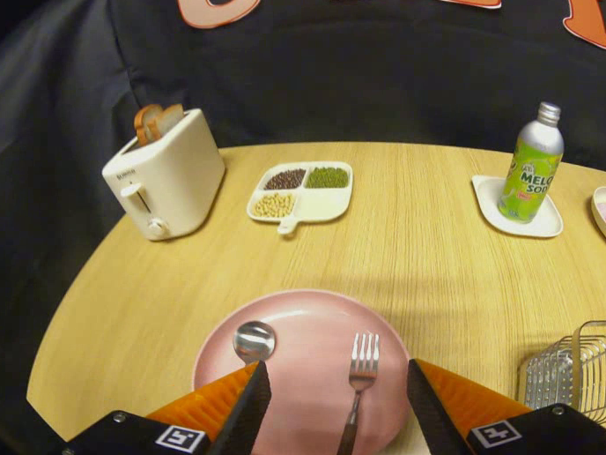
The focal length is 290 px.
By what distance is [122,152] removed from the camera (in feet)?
1.225

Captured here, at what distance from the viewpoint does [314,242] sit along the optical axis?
381 mm

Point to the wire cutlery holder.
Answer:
(585,373)

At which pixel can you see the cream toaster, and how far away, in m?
(166, 176), 0.363 m

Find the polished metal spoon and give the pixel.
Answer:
[254,340]

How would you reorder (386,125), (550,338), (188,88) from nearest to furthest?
1. (550,338)
2. (386,125)
3. (188,88)

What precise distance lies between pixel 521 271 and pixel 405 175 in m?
0.266

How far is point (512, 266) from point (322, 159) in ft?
1.341

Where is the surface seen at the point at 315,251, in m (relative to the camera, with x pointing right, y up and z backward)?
(0.016, -0.035, -0.367)

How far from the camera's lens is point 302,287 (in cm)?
32.5

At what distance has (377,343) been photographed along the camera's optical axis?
24.0 cm

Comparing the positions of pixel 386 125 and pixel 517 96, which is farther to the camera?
pixel 386 125

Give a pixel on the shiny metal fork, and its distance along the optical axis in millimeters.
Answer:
(353, 410), 197 millimeters

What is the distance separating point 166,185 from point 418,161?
16.91 inches

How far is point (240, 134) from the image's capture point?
79.6 centimetres

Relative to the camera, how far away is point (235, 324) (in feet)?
0.889

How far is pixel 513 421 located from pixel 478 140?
67.0cm

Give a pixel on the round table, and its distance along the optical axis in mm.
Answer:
[417,256], 326 mm

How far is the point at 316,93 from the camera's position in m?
0.615

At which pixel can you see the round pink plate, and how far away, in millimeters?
(303, 335), 268 millimeters

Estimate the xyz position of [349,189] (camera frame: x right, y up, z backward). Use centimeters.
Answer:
(6.9, 6.7, -43.2)

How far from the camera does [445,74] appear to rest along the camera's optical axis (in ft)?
1.522

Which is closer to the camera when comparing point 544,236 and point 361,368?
point 361,368
